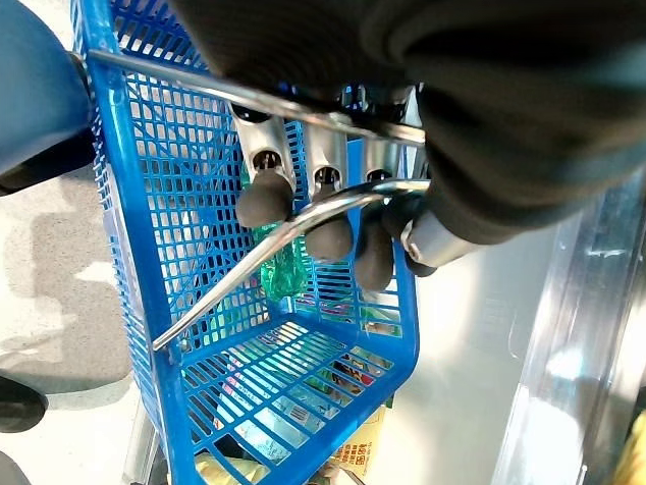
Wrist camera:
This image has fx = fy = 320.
the point at x=313, y=403 z distance from camera (millimetres) ... 308
the point at x=38, y=352 distance from lens (millimetres) ... 631
distance between the point at x=330, y=12 and the point at x=313, y=403 (millimetres) ... 318
closer to camera (the point at x=299, y=111 vs the point at x=34, y=150) ... point at x=299, y=111
camera range to the point at x=142, y=77 (millimetres) ... 332
the point at x=469, y=246 depth (from camera) (millimetres) ... 95
the point at x=330, y=12 range from camera (millimetres) ... 66
